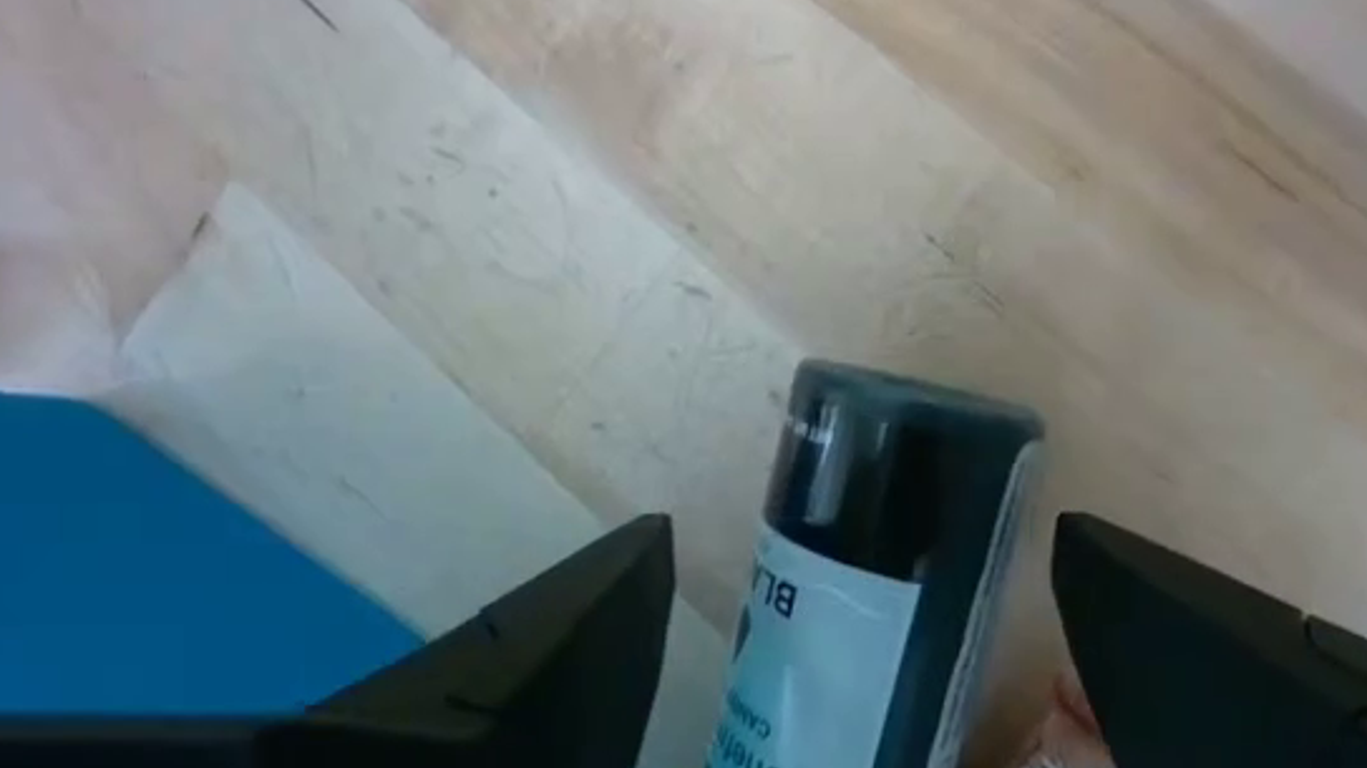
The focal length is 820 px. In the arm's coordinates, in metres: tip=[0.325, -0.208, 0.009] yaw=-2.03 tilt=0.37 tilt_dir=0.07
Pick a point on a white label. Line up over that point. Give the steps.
White label: pixel (824, 628)
Where the gripper would land: (870, 542)
Error right in the picture ≈ -0.005 m
Error up in the picture ≈ -0.009 m
Picture right, in the arm's axes = (cos(yaw), sin(yaw)) = (cos(-2.03), sin(-2.03)) = (-0.443, -0.896)
Picture up, in the arm's axes = (-sin(yaw), cos(yaw)) = (0.896, -0.443)
Move = error right × picture right + error up × picture up = -0.005 × (-0.443, -0.896) + (-0.009) × (0.896, -0.443) = (-0.006, 0.008) m
New position = tip + move = (0.325, -0.208) + (-0.006, 0.008) = (0.319, -0.200) m
Distance to move = √((-0.006)² + 0.008²) = 0.010 m
Lined up already (within 0.02 m)? 0.010 < 0.02, so yes
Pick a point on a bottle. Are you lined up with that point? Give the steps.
Bottle: pixel (907, 454)
Where the gripper would land: (870, 542)
Error right in the picture ≈ 0.006 m
Error up in the picture ≈ 0.013 m
Picture right, in the arm's axes = (cos(yaw), sin(yaw)) = (cos(-2.03), sin(-2.03)) = (-0.443, -0.896)
Picture up, in the arm's axes = (-sin(yaw), cos(yaw)) = (0.896, -0.443)
Move = error right × picture right + error up × picture up = 0.006 × (-0.443, -0.896) + 0.013 × (0.896, -0.443) = (0.009, -0.011) m
New position = tip + move = (0.325, -0.208) + (0.009, -0.011) = (0.334, -0.219) m
Distance to move = √(0.009² + (-0.011)²) = 0.014 m
Lined up (within 0.02 m)? 0.014 < 0.02, so yes
